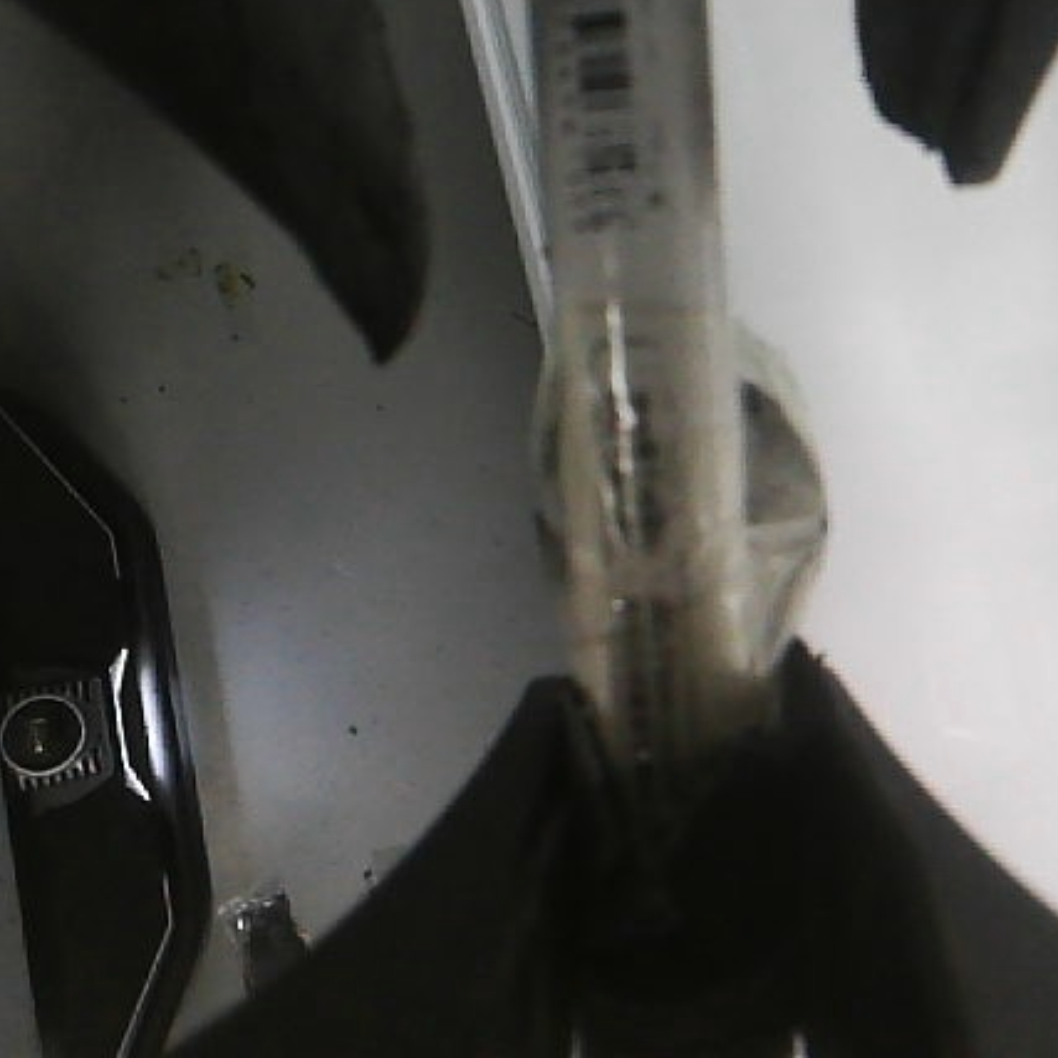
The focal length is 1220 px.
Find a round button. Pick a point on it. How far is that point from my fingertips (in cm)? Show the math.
Where the fingertips would meet: at (697, 769), depth ≈ 11.7 cm
Round button: at (43, 724), depth ≈ 76.2 cm
Ahead = object depth - fingertip depth = 76.2 - 11.7 = 64.5 cm
Right of the fingertips ≈ -38.8 cm
Down from the fingertips ≈ 14.7 cm
Distance = √(ahead² + right² + down²) = √(64.5² + (-38.8)² + 14.7²) = 76.7 cm
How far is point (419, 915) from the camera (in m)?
0.07
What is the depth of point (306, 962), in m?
0.07
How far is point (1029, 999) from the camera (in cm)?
6.4
